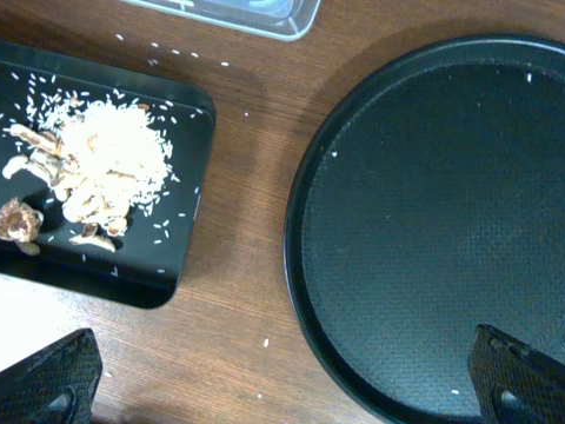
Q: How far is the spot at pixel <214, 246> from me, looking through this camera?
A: 354 mm
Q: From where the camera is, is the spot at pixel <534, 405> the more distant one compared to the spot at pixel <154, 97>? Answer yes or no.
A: no
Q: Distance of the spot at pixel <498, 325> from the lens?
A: 348 mm
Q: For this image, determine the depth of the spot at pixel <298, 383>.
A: 356 mm
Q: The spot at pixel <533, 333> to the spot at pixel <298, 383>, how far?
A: 223 mm
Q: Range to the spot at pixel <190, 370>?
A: 358 mm
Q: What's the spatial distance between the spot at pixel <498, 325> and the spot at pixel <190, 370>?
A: 290 mm
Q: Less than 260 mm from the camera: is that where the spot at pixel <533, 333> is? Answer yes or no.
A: no
